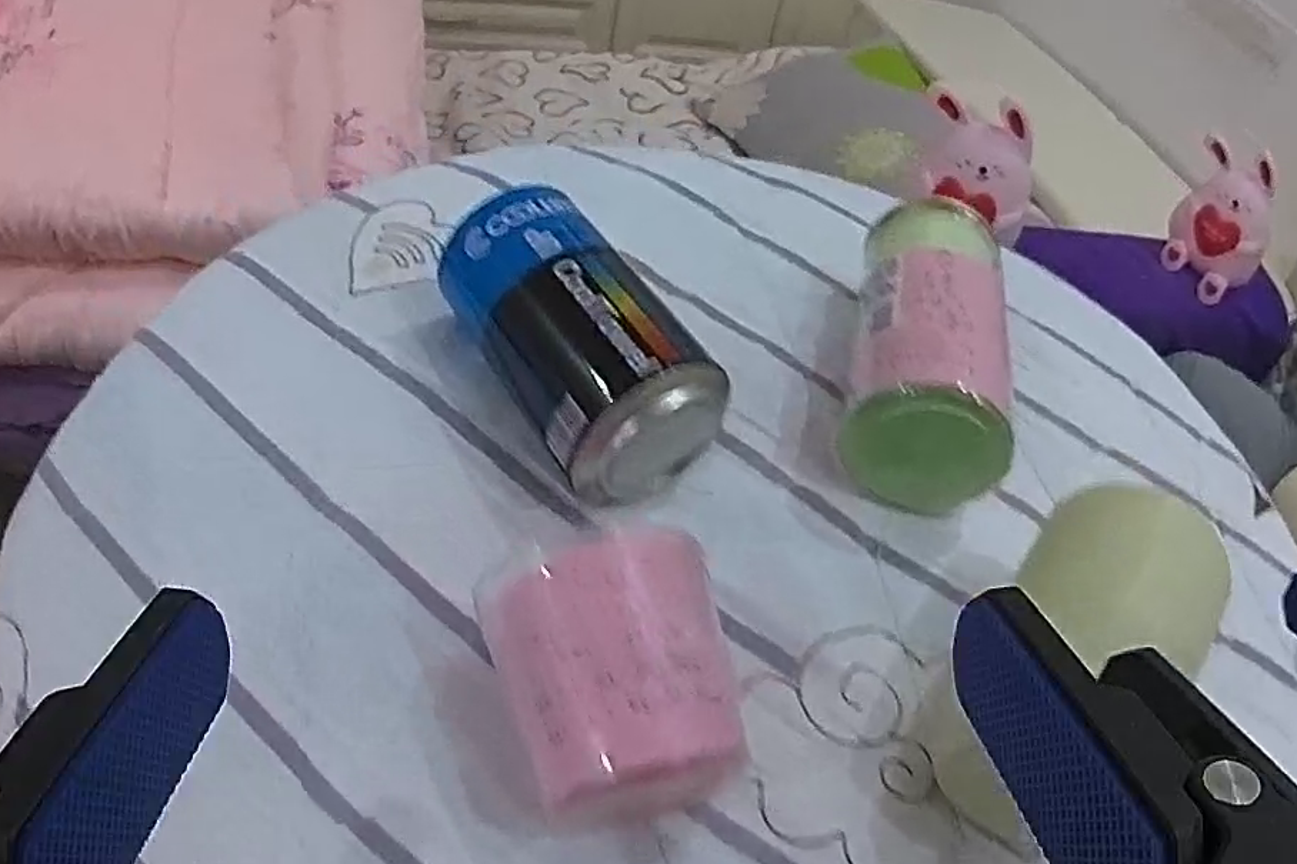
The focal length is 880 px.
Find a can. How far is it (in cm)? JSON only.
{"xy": [623, 399], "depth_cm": 27.1}
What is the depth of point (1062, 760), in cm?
7.7
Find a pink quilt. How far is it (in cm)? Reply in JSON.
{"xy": [44, 122], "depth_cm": 71.9}
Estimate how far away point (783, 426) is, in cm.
34.4
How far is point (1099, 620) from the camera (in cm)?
21.1
